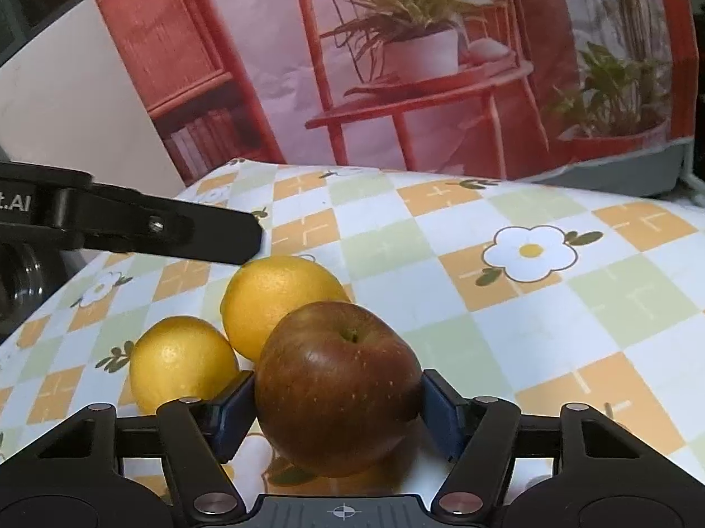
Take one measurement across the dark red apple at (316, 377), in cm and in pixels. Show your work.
Physical size ≈ 5.2 cm
Endpoints: (266, 342), (403, 438)
Apparent size = √((403 - 266)² + (438 - 342)²) = 167 px
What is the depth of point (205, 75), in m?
0.662
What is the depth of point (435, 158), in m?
0.793
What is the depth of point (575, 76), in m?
0.685
